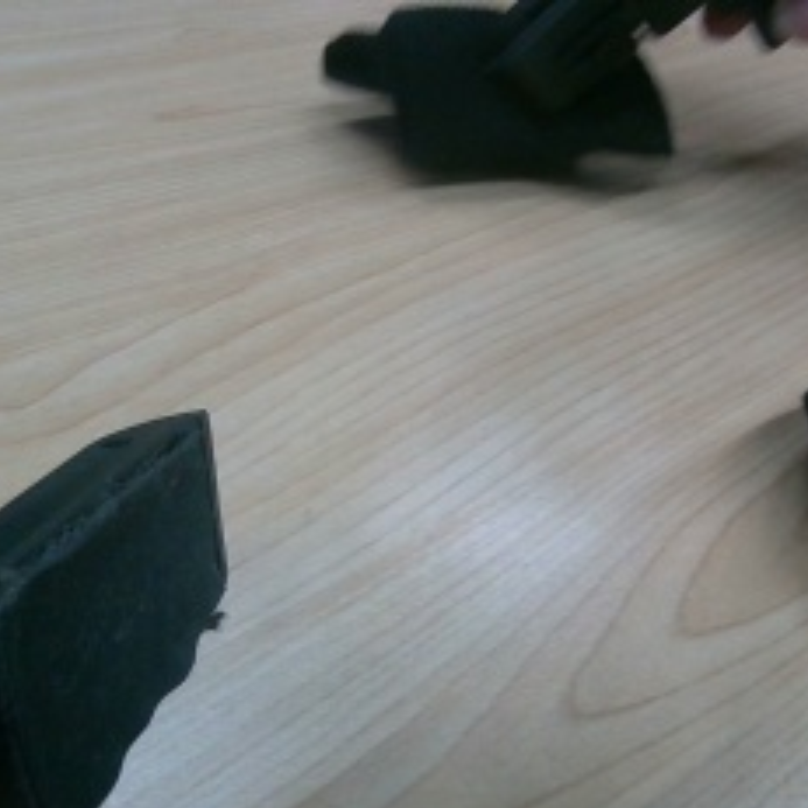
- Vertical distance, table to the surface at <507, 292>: 0 mm
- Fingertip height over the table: 43 mm
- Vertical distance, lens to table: 128 mm
